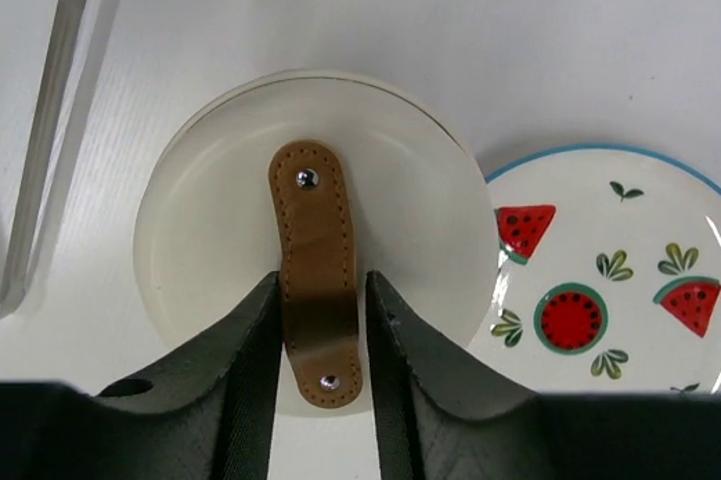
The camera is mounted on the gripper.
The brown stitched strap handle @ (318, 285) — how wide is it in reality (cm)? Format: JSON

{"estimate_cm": 1.9}

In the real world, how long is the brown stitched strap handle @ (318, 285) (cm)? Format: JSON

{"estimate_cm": 7.5}

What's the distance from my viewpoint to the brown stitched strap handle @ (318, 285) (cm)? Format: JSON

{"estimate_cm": 13.9}

